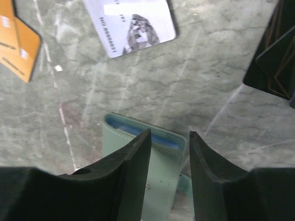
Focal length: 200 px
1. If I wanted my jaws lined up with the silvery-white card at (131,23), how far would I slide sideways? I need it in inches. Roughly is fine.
1 in left
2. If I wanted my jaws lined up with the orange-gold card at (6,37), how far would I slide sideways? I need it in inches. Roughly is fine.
6 in left
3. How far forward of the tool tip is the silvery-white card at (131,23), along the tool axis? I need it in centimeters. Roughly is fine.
5 cm
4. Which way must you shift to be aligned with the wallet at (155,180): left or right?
left
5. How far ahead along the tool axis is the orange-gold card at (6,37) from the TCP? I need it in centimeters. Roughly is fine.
8 cm
